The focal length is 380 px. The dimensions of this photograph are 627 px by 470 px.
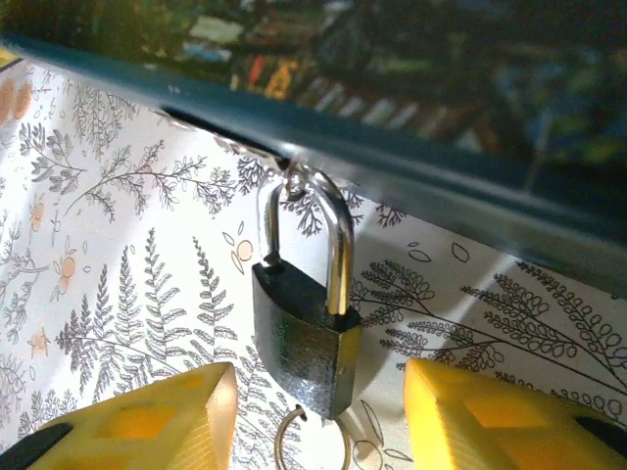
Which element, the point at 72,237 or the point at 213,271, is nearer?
the point at 213,271

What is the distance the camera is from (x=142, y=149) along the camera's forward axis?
0.590 feet

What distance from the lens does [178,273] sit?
151 millimetres

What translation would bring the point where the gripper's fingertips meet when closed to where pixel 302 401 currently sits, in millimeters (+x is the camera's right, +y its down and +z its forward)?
(-5, 8, 5)

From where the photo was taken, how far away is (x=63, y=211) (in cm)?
21.3

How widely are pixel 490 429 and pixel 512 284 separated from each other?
36 mm

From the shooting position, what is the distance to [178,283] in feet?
0.49

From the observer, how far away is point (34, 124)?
0.26 m

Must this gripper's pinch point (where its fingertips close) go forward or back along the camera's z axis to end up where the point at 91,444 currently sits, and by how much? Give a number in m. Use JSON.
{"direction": "back", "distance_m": 0.034}

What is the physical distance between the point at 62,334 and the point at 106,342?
0.04 metres

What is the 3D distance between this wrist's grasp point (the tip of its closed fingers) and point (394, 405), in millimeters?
21

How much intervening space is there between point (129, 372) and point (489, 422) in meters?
0.14

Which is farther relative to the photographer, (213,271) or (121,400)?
(213,271)

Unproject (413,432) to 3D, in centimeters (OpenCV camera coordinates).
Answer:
(2.2, 4.5, 8.6)

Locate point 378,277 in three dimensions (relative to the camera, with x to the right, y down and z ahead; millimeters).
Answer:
(17, 12, 105)

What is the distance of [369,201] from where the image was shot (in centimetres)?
11.0

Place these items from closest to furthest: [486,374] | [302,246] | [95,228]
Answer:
[486,374], [302,246], [95,228]

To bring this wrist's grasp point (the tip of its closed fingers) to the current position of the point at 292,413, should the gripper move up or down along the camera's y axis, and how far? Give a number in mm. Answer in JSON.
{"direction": "down", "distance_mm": 18}

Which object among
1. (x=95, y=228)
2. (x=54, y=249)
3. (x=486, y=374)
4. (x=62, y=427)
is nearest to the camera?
(x=62, y=427)

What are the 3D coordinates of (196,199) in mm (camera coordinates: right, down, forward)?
(-48, -14, 153)

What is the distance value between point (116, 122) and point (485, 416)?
207 mm

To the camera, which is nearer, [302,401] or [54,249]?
[302,401]

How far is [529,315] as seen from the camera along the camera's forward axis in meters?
0.09

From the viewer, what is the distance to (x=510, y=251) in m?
0.08

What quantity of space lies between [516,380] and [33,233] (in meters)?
0.26

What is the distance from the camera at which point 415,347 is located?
0.318 ft

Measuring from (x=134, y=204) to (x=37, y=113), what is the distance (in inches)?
5.89
